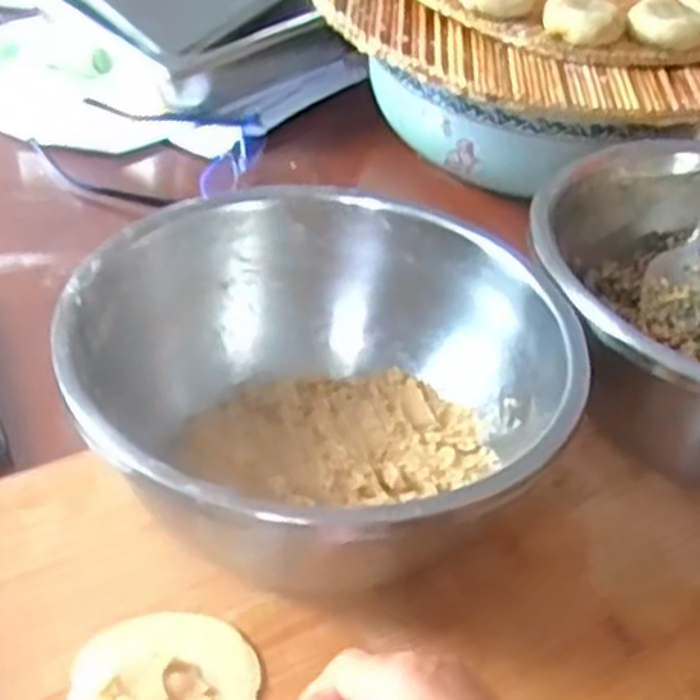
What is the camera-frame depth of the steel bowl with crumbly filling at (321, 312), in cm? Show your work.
Edges: (54, 377), (590, 377)
Real size across the line of sight ≈ 26.1 cm
Apparent size = 590 - 54 = 536 px
Focal length ≈ 950 px
Depth = focal length * real size / apparent size = 950 * 26.1 / 536 = 46.3 cm
